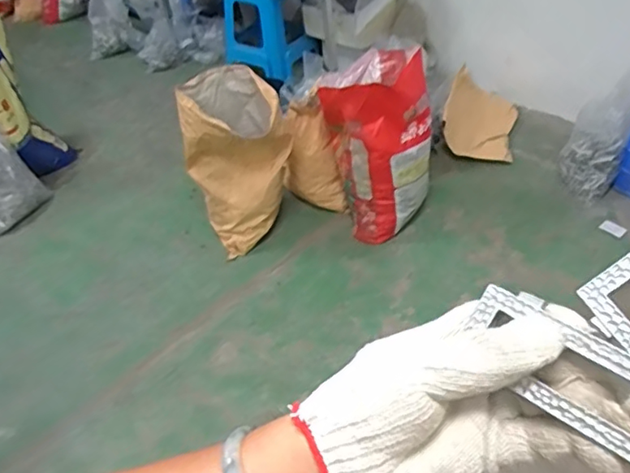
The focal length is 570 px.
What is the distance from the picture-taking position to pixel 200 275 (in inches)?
72.39

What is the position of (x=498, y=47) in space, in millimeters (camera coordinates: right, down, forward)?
(778, -802, 2415)

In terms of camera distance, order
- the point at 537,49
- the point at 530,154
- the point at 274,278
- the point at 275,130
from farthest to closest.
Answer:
the point at 537,49
the point at 530,154
the point at 274,278
the point at 275,130

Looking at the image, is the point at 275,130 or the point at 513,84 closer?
the point at 275,130

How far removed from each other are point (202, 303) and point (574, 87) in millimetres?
1706

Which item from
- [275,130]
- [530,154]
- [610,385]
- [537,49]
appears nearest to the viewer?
[610,385]

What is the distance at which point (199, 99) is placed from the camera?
5.668ft

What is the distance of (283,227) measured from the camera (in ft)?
6.500

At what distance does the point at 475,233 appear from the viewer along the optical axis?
6.065ft

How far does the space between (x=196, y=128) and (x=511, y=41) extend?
1475 millimetres

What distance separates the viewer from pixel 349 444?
268 mm

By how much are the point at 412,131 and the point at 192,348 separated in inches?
35.79

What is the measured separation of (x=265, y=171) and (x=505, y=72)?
49.11 inches

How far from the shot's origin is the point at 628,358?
0.254 meters

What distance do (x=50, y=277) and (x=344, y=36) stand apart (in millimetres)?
1506

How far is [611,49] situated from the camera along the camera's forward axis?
2.230 m

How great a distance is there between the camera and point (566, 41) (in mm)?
2304

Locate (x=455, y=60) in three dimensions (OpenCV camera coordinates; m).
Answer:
(0.609, -0.764, 2.471)

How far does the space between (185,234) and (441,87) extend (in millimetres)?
1100

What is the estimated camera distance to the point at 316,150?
74.50 inches

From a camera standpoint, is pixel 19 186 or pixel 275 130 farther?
pixel 19 186

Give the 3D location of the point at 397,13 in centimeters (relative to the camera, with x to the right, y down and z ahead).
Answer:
(35.3, -95.6, 243.7)

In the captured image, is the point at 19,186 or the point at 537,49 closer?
the point at 19,186
